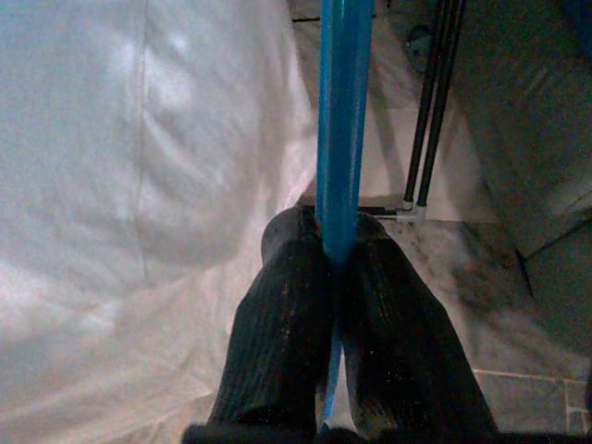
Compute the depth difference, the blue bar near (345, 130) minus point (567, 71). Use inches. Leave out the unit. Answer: -15.1
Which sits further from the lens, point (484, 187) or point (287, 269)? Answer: point (484, 187)
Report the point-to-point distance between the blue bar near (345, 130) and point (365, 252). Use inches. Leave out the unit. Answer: 0.9
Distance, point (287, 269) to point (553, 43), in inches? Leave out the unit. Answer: 22.1
